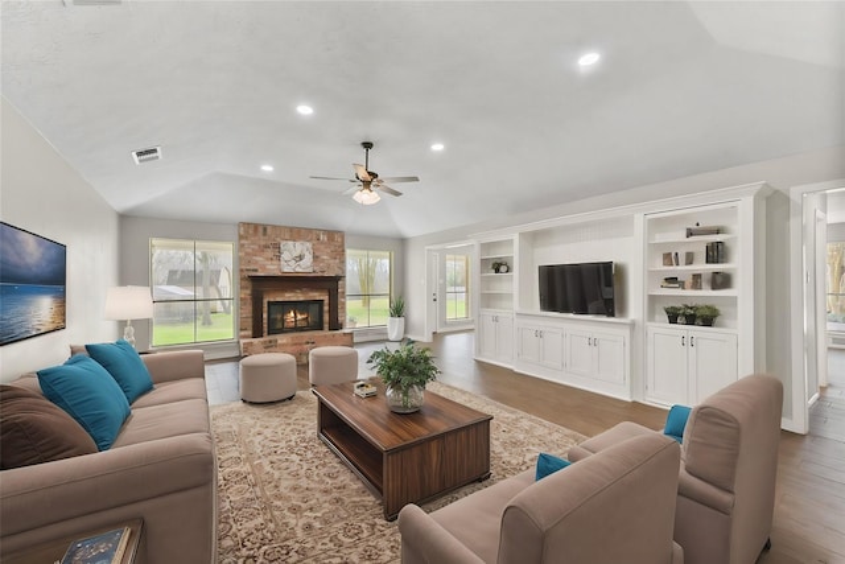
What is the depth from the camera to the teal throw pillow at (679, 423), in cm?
186.2
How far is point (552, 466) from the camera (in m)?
1.251
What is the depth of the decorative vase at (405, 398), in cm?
261.9
